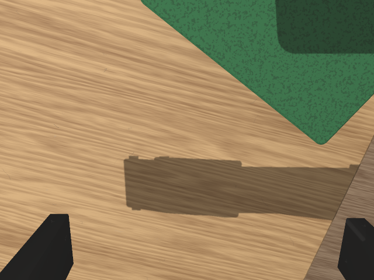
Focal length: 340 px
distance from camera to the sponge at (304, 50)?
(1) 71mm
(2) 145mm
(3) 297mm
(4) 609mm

2

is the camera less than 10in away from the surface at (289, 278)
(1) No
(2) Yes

2

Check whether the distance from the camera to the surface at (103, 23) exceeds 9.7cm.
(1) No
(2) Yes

2

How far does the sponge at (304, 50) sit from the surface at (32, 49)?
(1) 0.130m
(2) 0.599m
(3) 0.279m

1

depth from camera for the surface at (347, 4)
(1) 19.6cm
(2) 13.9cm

2

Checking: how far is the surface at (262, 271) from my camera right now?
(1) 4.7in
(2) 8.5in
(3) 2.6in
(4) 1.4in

2

